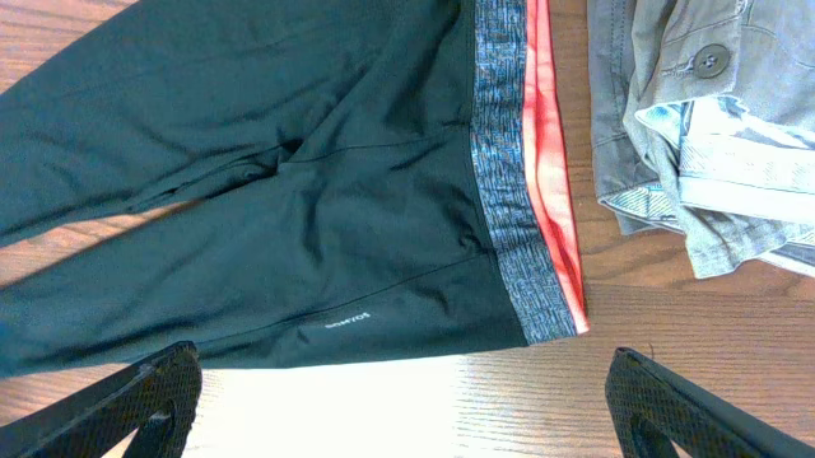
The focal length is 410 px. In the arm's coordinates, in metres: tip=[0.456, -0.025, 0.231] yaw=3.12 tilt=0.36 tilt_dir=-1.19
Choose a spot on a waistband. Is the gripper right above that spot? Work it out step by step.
Waistband: at (510, 167)
Where the gripper would land: (448, 242)
Error right in the picture ≈ 0.047 m
Error up in the picture ≈ 0.060 m
Picture right, in the arm's axes = (cos(yaw), sin(yaw)) = (cos(3.12), sin(3.12)) = (-1.000, 0.022)
Picture up, in the arm's axes = (-sin(yaw), cos(yaw)) = (-0.022, -1.000)
Move = error right × picture right + error up × picture up = 0.047 × (-1.000, 0.022) + 0.060 × (-0.022, -1.000) = (-0.048, -0.059) m
Goal = tip + move = (0.456, -0.025) + (-0.048, -0.059) = (0.408, -0.084) m
Length of the move = √((-0.048)² + (-0.059)²) = 0.076 m
Lined up (within 0.02 m)? 0.076 ≥ 0.02, so no
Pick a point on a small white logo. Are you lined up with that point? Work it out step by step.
Small white logo: at (347, 322)
Where the gripper would land: (448, 242)
Error right in the picture ≈ -0.084 m
Error up in the picture ≈ -0.072 m
Picture right, in the arm's axes = (cos(yaw), sin(yaw)) = (cos(3.12), sin(3.12)) = (-1.000, 0.022)
Picture up, in the arm's axes = (-sin(yaw), cos(yaw)) = (-0.022, -1.000)
Move = error right × picture right + error up × picture up = -0.084 × (-1.000, 0.022) + (-0.072) × (-0.022, -1.000) = (0.086, 0.070) m
Goal = tip + move = (0.456, -0.025) + (0.086, 0.070) = (0.542, 0.045) m
Length of the move = √(0.086² + 0.070²) = 0.111 m
Lined up (within 0.02 m)? 0.111 ≥ 0.02, so no
